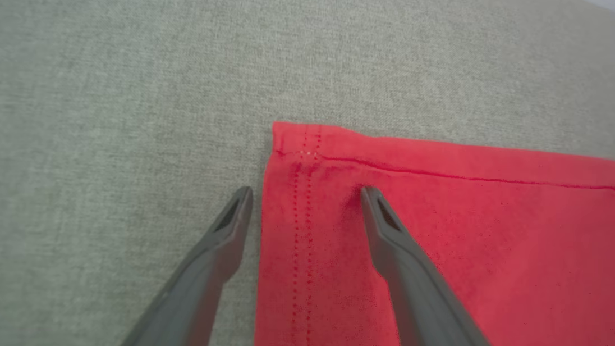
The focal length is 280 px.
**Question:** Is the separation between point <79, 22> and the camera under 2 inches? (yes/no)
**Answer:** no

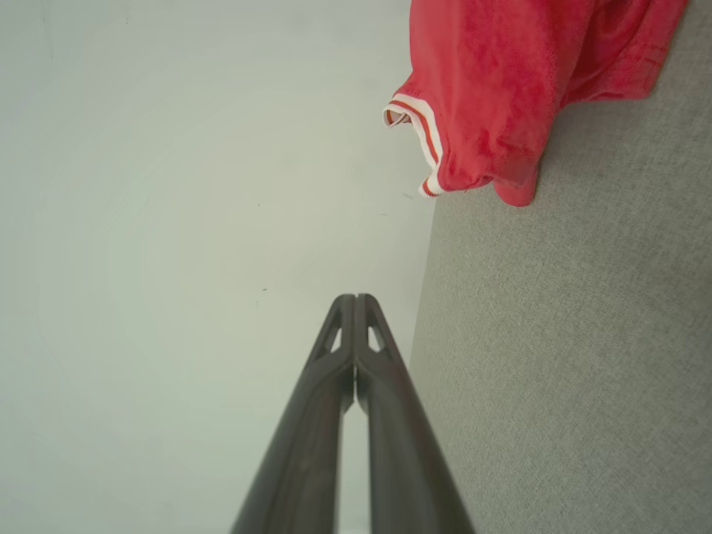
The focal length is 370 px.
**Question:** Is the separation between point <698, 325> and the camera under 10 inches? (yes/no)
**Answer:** yes

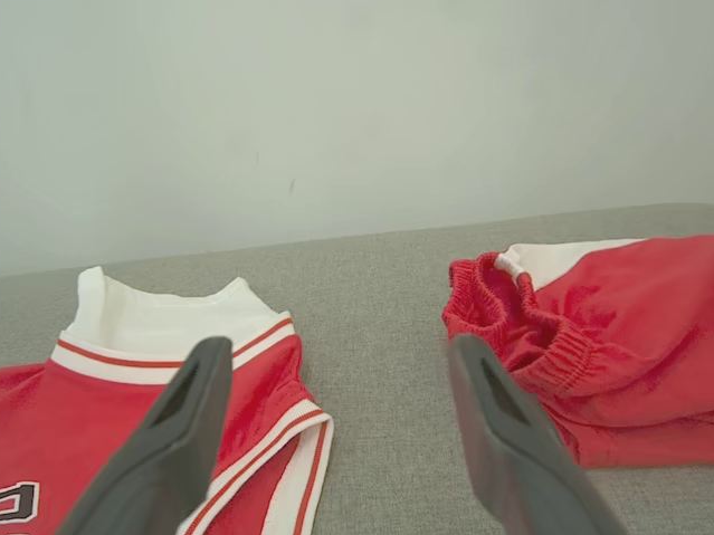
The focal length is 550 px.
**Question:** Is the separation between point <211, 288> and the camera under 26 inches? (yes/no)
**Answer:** yes

